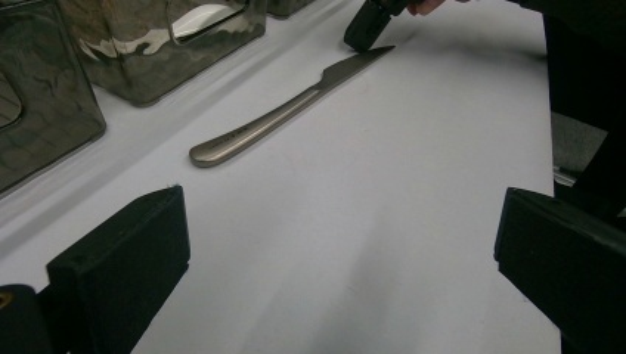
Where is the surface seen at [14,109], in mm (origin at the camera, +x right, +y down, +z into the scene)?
(-135, -30, 144)

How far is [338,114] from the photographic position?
23.7 centimetres

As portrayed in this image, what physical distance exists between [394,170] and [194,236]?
127 millimetres

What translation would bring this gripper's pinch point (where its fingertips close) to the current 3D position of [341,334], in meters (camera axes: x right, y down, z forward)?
(0.003, 0.061, 0.025)

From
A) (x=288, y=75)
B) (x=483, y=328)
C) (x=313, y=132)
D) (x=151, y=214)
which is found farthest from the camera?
(x=288, y=75)

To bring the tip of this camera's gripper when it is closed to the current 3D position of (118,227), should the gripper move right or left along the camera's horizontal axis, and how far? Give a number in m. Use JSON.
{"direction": "left", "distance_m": 0.051}

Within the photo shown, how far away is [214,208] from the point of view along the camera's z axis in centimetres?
17.0

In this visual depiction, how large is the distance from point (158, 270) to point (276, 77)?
0.679ft

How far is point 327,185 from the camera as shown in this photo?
0.628ft

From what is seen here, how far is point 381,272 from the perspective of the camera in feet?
0.525

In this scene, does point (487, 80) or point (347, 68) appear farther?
point (487, 80)

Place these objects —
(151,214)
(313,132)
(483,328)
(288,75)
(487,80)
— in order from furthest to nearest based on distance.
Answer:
(487,80), (288,75), (313,132), (483,328), (151,214)

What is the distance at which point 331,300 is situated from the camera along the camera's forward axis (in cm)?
14.7

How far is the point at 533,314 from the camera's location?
0.157m

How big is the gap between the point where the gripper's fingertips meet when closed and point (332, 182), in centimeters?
8.0

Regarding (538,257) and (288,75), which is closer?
(538,257)

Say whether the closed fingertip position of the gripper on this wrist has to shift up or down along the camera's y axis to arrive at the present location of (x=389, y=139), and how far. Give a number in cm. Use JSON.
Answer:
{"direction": "up", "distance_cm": 3.4}

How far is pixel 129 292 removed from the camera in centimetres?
6.6

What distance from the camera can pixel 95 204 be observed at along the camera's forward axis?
0.162 meters

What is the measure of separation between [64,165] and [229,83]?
119 millimetres

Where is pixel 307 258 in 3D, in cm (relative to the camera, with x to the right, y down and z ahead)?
(-0.3, 4.1, 15.9)

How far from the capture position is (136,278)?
0.224 feet

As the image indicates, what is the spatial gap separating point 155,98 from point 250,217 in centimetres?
11.4

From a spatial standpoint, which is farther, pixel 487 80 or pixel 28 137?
pixel 487 80

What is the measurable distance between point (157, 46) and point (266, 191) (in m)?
0.113

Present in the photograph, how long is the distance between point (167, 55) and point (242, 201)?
11.2 centimetres

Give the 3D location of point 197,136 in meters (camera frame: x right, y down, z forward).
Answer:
(-0.074, -0.026, 0.203)
